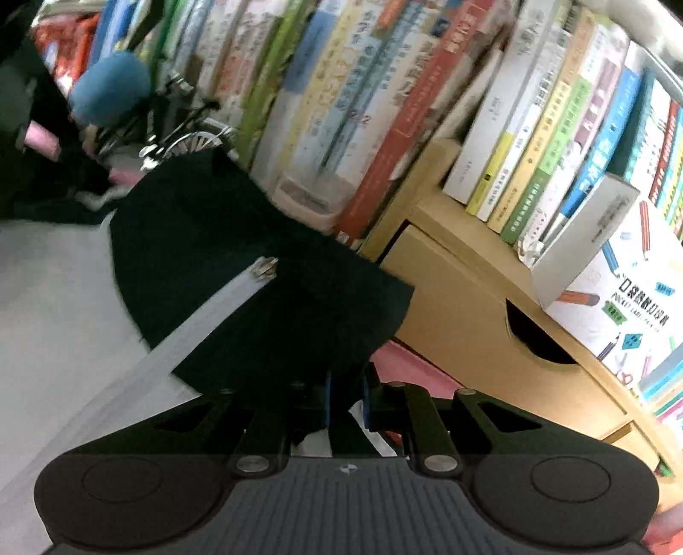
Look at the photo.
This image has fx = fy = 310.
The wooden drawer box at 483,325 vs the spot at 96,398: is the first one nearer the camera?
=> No
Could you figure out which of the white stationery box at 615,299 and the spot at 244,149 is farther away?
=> The spot at 244,149 is more distant.
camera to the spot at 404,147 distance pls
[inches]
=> About 6.9in.
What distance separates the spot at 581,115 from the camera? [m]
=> I'd estimate 0.158m.
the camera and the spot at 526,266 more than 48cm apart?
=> No
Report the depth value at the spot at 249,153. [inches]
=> 9.6in or so.
